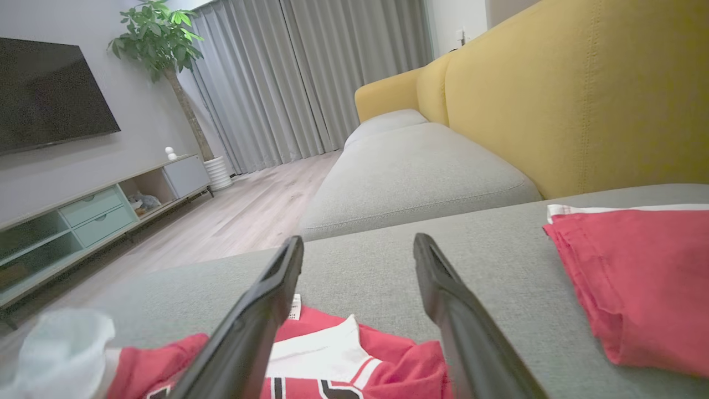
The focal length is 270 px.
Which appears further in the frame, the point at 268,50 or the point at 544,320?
the point at 268,50

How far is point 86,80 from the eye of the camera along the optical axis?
208.1cm

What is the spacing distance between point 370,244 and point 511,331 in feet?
0.707

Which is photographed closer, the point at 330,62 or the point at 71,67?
the point at 71,67

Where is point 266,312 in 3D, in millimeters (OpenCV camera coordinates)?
(-24, 24, 75)

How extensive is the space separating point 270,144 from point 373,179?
132.94 inches

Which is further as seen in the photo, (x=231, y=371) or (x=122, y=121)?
(x=122, y=121)

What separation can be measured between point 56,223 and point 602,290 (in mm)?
2485

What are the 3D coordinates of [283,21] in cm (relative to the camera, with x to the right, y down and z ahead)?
(-82.7, -232.9, 310.2)

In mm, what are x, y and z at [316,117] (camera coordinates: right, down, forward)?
(-497, -1368, 3532)

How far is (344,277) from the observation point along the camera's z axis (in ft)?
1.072

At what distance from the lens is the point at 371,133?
70.38 inches

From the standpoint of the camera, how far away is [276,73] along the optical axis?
10.989 feet

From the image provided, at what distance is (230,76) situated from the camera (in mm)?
3408

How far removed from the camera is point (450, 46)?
2.253m

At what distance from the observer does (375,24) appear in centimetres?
303.5

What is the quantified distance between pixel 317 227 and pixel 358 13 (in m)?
3.341

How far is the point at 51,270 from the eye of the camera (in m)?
1.517

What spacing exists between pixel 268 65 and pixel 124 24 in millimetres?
1442

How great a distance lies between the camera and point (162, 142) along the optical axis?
283.5 centimetres

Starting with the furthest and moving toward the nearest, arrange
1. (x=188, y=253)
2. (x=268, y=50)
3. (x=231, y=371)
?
(x=268, y=50), (x=188, y=253), (x=231, y=371)

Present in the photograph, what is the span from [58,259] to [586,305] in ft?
8.245

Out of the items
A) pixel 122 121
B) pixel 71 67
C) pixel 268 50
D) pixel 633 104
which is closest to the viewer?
pixel 633 104
